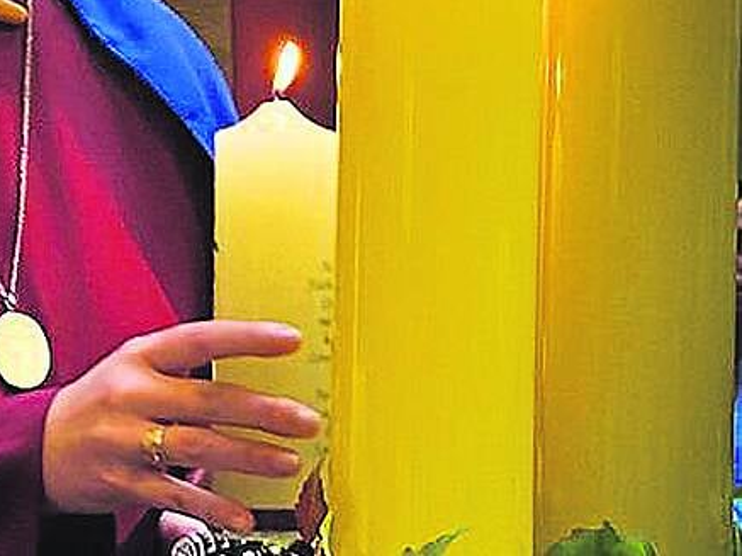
Query: What size is the lit candle @ column 279, row 257 along its longest edge (metres)? Reply in plain English.
Result: The true length of the lit candle @ column 279, row 257, not its pixel size, is 0.22 metres.
Query: how far the lit candle @ column 279, row 257 from the round medallion pendant @ column 21, row 351
[metres] Reply in plain English.
Result: In the real scene, the lit candle @ column 279, row 257 and the round medallion pendant @ column 21, row 351 are separated by 0.50 metres, point to point.
Query: Which is closer to where the photo was taken from, the lit candle @ column 279, row 257 or the metal chain necklace @ column 11, row 323? Reply in plain English.
Result: Of the lit candle @ column 279, row 257 and the metal chain necklace @ column 11, row 323, the lower depth value goes to the lit candle.
